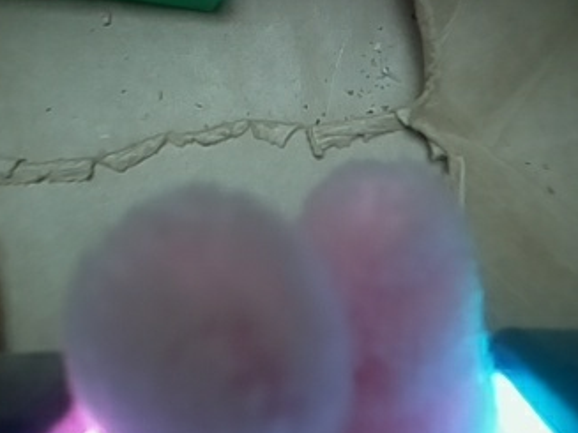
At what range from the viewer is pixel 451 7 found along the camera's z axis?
13.2cm

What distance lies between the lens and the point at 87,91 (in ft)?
0.41

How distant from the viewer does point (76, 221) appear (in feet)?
0.40

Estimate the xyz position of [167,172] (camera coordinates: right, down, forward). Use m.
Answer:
(-0.026, -0.009, 0.123)

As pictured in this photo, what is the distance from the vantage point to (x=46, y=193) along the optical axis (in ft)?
0.40

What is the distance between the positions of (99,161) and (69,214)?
0.01 meters

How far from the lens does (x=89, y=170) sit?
0.12 m

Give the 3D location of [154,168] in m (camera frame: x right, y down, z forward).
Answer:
(-0.028, -0.010, 0.123)

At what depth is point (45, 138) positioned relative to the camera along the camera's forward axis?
0.12 metres

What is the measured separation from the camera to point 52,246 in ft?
0.40

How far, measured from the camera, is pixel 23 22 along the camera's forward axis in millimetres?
122

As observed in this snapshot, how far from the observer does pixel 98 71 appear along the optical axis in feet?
0.41

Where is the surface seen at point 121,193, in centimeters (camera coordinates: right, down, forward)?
(-3.5, -0.5, 12.2)
